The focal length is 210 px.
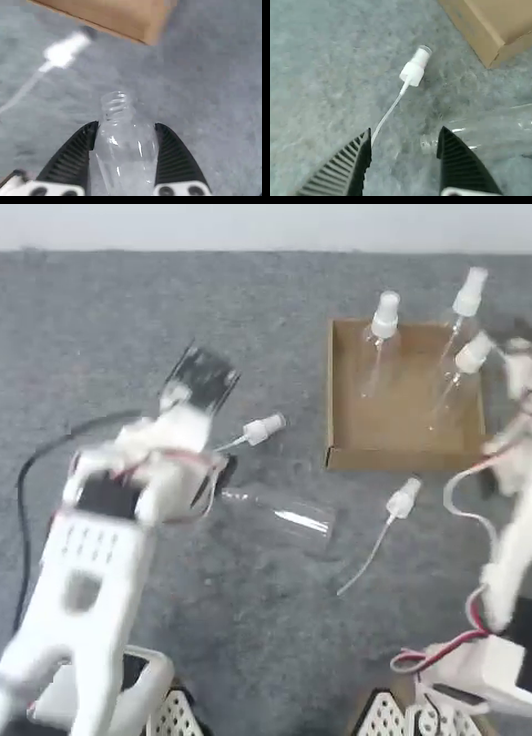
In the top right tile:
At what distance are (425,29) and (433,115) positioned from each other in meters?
0.094

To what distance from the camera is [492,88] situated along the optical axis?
0.215 m

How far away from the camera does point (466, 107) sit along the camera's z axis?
8.46 inches

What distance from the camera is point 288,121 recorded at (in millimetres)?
243

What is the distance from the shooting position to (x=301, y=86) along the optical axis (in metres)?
0.249

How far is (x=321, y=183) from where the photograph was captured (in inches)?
3.23

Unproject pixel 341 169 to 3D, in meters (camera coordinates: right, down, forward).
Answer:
(-0.025, 0.031, 0.090)

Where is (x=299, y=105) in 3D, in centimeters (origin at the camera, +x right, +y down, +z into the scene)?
(-11.8, 0.9, 24.5)

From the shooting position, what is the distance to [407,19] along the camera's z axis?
24.0cm

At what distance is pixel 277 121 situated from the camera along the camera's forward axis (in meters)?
0.246

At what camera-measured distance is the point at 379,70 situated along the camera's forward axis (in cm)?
23.5

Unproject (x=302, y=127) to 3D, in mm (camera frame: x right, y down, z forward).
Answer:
(-112, 33, 239)

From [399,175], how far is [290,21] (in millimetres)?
230

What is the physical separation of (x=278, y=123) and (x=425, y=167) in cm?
17.5

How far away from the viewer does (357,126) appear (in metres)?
0.228

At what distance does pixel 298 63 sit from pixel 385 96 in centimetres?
11.7

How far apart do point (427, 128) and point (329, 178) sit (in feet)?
0.467

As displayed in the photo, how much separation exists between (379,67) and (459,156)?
0.504 ft
